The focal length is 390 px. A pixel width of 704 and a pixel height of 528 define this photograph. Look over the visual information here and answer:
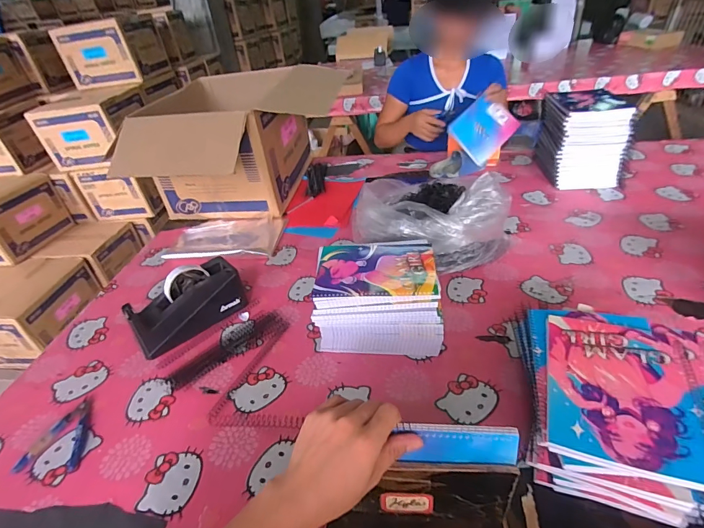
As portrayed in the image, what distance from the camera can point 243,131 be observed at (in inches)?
35.42

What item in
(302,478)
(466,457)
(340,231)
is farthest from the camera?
(340,231)

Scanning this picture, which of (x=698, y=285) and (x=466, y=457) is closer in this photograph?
(x=466, y=457)

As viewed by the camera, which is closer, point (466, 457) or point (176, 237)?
point (466, 457)

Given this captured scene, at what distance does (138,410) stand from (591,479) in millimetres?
629

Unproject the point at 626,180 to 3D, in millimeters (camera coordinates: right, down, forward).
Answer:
(746, -226, 1060)

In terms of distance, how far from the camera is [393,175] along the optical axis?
1.286m

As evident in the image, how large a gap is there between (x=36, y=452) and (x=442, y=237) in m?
0.725

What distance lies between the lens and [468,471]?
38.0 cm

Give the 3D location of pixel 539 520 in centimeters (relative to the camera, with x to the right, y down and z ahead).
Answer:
(21.1, 28.9, 43.9)

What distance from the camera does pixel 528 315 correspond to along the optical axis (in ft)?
1.846

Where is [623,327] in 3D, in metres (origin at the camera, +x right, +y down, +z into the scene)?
(0.356, 0.083, 0.512)

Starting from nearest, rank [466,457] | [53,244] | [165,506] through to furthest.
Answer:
[466,457] < [165,506] < [53,244]

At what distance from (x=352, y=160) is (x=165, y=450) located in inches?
42.39

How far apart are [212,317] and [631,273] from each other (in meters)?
0.815

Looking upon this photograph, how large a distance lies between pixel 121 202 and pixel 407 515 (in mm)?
2397

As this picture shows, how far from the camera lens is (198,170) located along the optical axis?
3.395 ft

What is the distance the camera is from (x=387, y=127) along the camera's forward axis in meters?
1.441

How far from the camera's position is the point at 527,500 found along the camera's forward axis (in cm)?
45.8

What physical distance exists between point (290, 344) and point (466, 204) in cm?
43.4

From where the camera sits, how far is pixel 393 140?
1.448 meters

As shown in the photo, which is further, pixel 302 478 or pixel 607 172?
pixel 607 172

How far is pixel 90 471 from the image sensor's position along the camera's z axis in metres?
0.536
